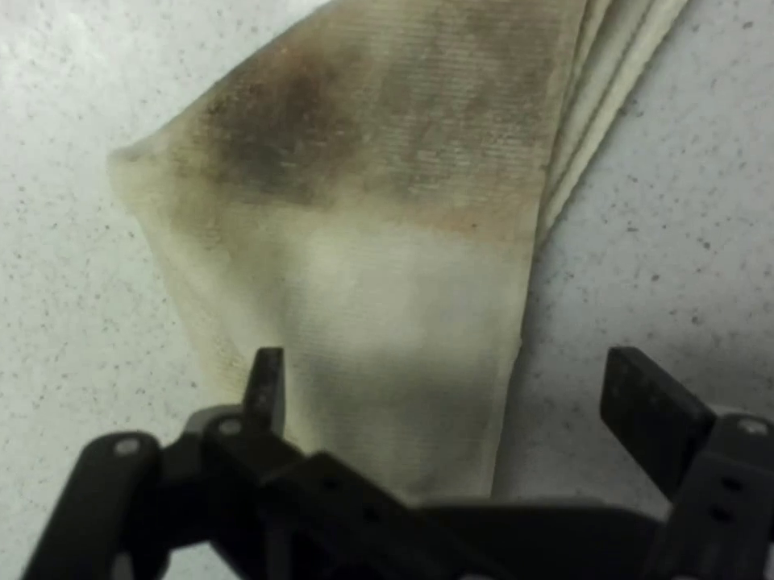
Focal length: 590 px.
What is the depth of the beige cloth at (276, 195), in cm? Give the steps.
True span ≈ 13.3 cm
Edge pixels: (112, 155), (530, 258)
Span in pixels = √((530 − 112)² + (258 − 155)²) = 431 px
Distance from the camera = focal length × true span / span in pixels = 590 × 13.3 / 431 = 18.2 cm
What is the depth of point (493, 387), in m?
0.189
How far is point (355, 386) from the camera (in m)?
0.190
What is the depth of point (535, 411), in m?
0.201
